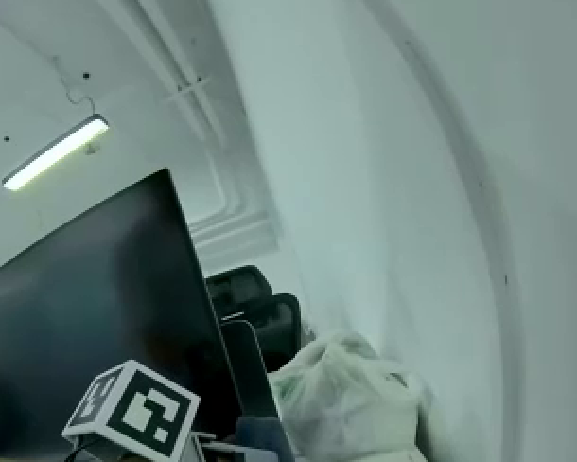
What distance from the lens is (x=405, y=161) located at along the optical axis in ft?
1.28

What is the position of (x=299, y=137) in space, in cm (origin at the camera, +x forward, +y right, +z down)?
(107.0, 4.5, -32.5)

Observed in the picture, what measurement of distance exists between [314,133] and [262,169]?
8.515ft

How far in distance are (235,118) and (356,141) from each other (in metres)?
2.86

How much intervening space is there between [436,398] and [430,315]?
12.6cm

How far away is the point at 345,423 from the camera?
37.3 cm

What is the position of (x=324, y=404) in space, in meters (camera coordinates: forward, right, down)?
(0.406, 0.070, 0.264)

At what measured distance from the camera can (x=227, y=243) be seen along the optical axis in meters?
3.46

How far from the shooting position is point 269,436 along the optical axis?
23.5 centimetres

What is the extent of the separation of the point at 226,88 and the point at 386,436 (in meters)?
3.02

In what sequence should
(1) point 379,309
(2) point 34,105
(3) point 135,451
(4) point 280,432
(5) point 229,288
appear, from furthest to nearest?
(2) point 34,105 → (5) point 229,288 → (1) point 379,309 → (4) point 280,432 → (3) point 135,451

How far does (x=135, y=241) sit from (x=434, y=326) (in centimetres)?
41.3

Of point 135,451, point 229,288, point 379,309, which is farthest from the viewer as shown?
point 229,288

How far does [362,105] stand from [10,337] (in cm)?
65.5

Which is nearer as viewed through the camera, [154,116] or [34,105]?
[34,105]

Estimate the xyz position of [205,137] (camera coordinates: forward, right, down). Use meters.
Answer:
(3.070, -0.817, -1.015)

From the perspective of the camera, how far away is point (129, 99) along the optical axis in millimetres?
2701

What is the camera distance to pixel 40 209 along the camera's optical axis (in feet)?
10.41

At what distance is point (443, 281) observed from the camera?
1.151ft

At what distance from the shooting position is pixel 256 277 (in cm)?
113.4

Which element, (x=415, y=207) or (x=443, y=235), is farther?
(x=415, y=207)

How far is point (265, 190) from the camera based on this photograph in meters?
3.44

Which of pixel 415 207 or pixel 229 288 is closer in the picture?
pixel 415 207
